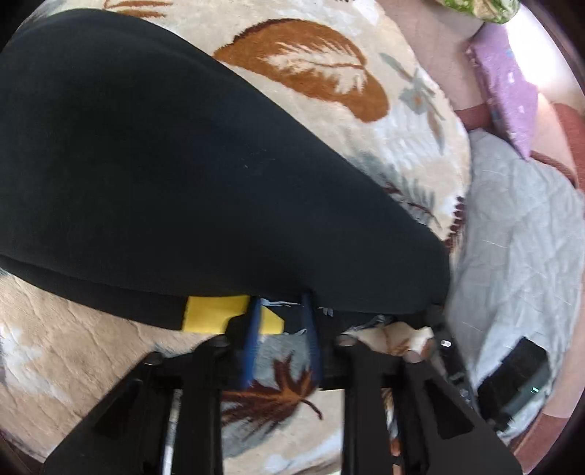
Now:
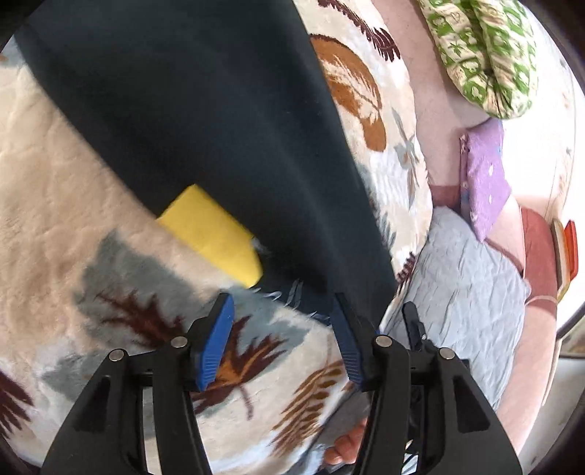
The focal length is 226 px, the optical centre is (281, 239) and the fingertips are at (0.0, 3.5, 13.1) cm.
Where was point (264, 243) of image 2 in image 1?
[273, 299]
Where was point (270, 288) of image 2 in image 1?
[298, 330]
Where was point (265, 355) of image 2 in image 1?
[317, 373]
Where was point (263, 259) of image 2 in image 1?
[278, 310]
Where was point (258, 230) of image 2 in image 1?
[261, 291]
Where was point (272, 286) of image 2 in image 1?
[300, 327]
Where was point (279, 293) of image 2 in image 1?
[308, 327]
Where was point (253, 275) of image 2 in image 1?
[276, 329]
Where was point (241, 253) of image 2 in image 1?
[257, 318]
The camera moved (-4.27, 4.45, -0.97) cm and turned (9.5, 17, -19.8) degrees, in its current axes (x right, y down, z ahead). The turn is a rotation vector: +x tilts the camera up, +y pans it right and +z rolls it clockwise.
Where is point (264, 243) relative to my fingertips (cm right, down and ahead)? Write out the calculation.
Same point in image 1: (273, 299)
Lens distortion: small
Corrected for the turn = (273, 299) rotated by (-9.5, -17, 19.8) degrees = (171, 327)
Parallax in x = 171 - 264 = -93 px
Pixels from centre = 171 - 281 = -110 px
Depth = (focal length * move right - pixels from centre * move ahead) / parallax = (226 * (-4.27) - (-110) * (-0.97)) / (-93) = (-965.02 - 106.7) / (-93) = -1071.72 / (-93) = 11.5 cm
Right of the camera = (x - centre x) * depth / focal length = (264 - 281) * 11.5 / 226 = -0.9 cm
Down from the camera = (y - centre y) * depth / focal length = (243 - 239) * 11.5 / 226 = 0.2 cm
From the fingertips = (right, down, depth) - fingertips = (-0.9, 0.2, 11.5) - (0.0, 3.5, 13.1) = (-0.9, -3.3, -1.6) cm
Is that point where the fingertips would close? no
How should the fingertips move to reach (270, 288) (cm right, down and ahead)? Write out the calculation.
Same point in image 1: (298, 330)
Lens distortion: small
Corrected for the turn = (298, 330) rotated by (-9.5, -17, 19.8) degrees = (186, 370)
Parallax in x = 186 - 270 = -84 px
Pixels from centre = 186 - 281 = -95 px
Depth = (focal length * move right - pixels from centre * move ahead) / parallax = (226 * (-4.27) - (-95) * (-0.97)) / (-84) = (-965.02 - 92.15) / (-84) = -1057.17 / (-84) = 12.6 cm
Right of the camera = (x - centre x) * depth / focal length = (270 - 281) * 12.6 / 226 = -0.6 cm
Down from the camera = (y - centre y) * depth / focal length = (288 - 239) * 12.6 / 226 = 2.7 cm
From the fingertips = (right, down, depth) - fingertips = (-0.6, 2.7, 12.6) - (0.0, 3.5, 13.1) = (-0.6, -0.8, -0.5) cm
Is that point where the fingertips would close? yes
